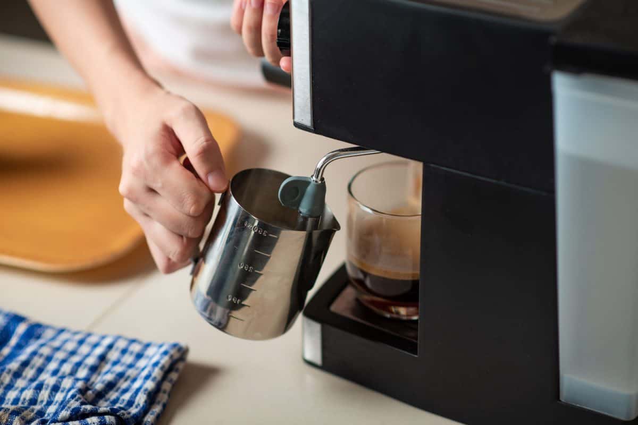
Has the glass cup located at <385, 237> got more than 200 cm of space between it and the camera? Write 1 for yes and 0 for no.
0
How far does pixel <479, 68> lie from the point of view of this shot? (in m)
0.542
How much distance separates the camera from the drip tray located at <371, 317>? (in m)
0.699
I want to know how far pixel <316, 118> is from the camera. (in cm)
60.2
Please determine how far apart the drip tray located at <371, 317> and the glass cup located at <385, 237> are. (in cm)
6.0
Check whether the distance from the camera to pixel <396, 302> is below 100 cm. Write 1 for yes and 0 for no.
1
